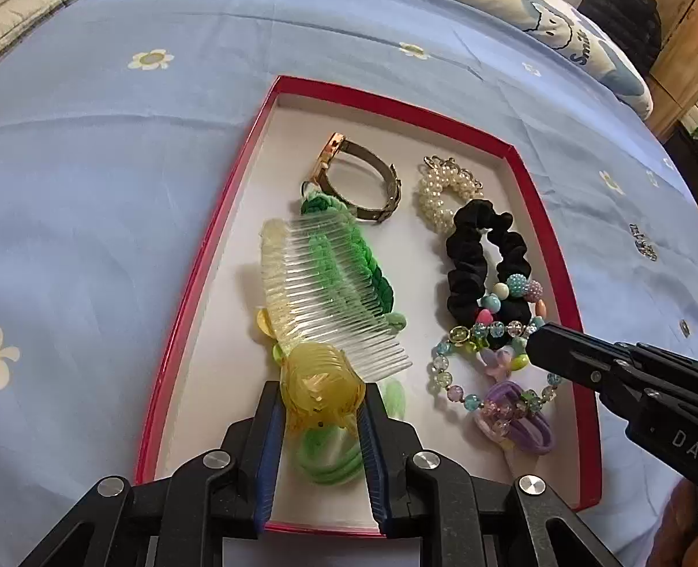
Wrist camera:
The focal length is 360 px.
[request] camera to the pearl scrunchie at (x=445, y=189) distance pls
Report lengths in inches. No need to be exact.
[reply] about 10 in
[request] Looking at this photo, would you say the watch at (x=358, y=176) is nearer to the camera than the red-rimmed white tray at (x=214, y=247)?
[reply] no
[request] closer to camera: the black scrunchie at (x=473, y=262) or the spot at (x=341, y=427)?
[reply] the spot at (x=341, y=427)
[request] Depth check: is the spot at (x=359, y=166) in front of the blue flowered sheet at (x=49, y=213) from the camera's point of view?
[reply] no
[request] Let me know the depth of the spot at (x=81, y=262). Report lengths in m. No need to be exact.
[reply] about 0.15 m
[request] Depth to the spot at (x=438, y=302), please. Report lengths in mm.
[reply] about 196 mm
